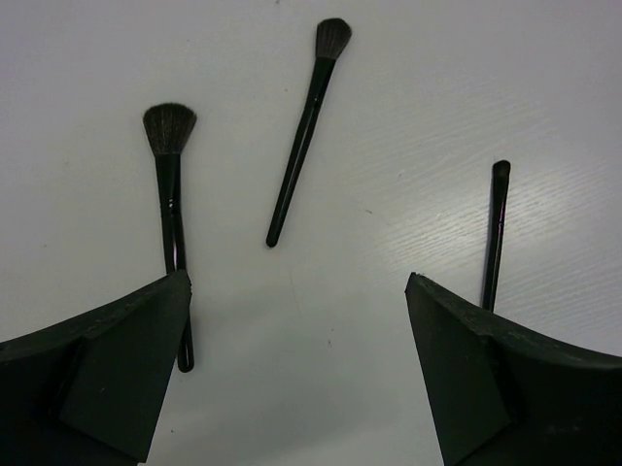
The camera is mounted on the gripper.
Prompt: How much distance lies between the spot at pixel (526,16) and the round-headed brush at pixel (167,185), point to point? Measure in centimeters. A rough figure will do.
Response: 28 cm

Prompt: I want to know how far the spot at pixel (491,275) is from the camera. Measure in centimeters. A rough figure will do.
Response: 25 cm

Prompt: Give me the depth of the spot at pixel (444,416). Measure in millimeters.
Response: 108 mm

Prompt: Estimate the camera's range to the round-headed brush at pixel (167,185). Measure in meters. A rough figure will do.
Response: 0.27 m

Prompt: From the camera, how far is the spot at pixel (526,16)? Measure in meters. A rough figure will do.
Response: 0.27 m

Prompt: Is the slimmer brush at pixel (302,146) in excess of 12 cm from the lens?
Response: Yep

